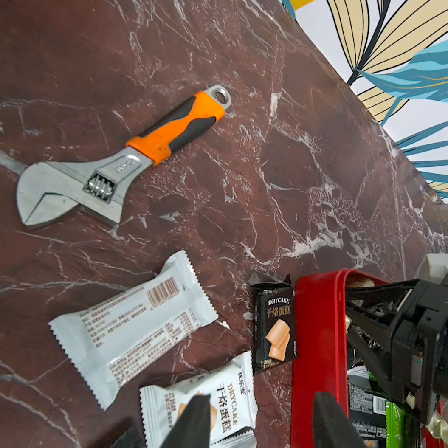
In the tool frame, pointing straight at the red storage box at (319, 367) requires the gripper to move down.
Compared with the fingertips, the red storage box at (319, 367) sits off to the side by 0.05 metres right.
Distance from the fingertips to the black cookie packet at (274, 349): 0.16 metres.
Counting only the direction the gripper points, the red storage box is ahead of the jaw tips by 0.12 metres.
